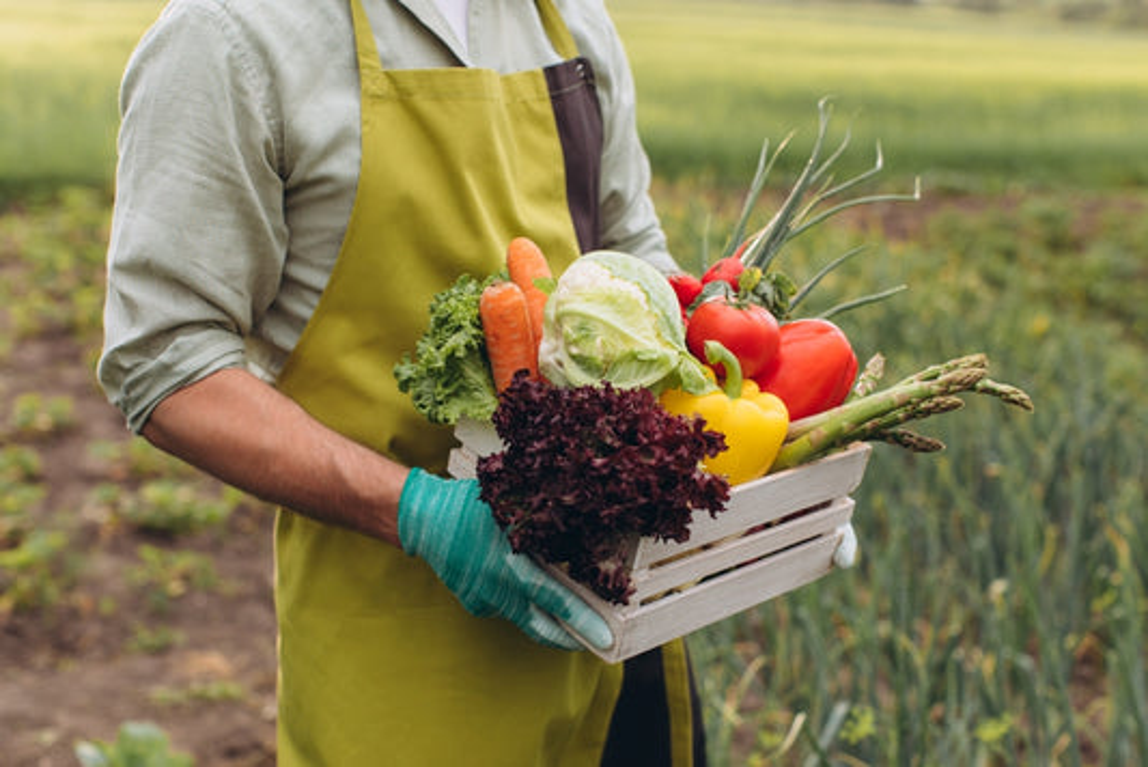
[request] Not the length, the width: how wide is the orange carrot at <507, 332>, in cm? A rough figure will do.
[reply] 4 cm.
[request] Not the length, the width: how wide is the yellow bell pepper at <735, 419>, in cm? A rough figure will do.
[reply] 8 cm.
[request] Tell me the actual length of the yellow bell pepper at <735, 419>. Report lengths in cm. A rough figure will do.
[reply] 12 cm.
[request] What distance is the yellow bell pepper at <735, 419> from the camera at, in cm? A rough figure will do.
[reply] 135 cm.
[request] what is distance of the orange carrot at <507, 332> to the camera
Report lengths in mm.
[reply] 1367 mm.
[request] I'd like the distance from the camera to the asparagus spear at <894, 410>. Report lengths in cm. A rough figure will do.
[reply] 142 cm.
